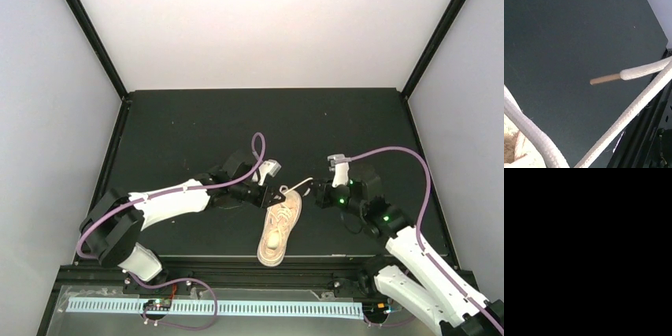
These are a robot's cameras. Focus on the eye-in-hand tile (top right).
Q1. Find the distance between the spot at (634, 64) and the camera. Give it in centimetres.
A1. The spot at (634, 64) sits about 41.7 centimetres away.

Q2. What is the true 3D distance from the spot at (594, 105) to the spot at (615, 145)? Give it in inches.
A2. The distance is about 2.5 inches.

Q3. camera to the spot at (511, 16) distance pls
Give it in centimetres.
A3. The depth is 24.8 centimetres.

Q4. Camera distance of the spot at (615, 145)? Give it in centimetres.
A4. That's 32.1 centimetres.

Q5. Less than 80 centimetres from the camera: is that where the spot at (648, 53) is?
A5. yes

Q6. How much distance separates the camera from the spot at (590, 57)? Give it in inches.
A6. Somewhere near 13.0 inches.

